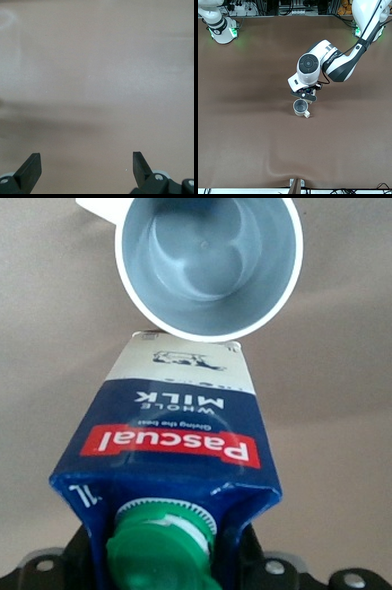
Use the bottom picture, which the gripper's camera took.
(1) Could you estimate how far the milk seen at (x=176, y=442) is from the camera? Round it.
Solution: I'd estimate 5 inches.
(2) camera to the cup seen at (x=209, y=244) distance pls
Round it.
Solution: 11 inches, roughly.
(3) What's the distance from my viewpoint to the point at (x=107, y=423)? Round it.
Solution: About 6 inches from the camera.
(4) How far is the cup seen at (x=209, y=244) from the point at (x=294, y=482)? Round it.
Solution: roughly 7 inches
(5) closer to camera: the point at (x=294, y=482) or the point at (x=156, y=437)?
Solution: Going with the point at (x=156, y=437).
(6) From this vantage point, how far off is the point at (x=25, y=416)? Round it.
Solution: Estimated at 13 inches.
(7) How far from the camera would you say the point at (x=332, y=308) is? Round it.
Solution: It's about 12 inches away.
